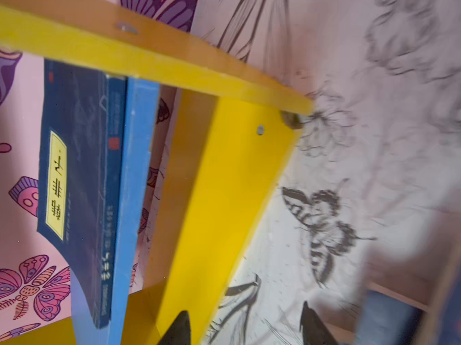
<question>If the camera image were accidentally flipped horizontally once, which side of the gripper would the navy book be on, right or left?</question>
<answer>right</answer>
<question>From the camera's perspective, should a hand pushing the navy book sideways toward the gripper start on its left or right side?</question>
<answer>left</answer>
